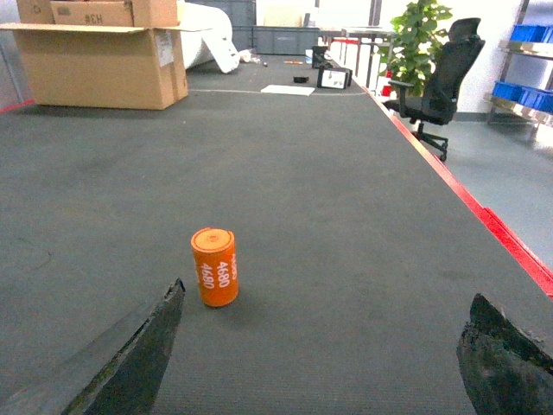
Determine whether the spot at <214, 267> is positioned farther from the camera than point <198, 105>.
no

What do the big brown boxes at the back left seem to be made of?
They seem to be made of cardboard.

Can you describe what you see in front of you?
I see a small orange cylinder with white markings standing on a dark grey surface between my gripper's fingers, with brown boxes, a black office chair, a green plant and shelves with blue bins in the background.

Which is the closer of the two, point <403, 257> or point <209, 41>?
point <403, 257>

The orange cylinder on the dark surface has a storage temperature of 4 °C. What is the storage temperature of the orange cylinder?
The storage temperature of the orange cylinder is 4 °C.

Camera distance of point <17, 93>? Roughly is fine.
1231 mm

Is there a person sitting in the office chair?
No, it's empty.

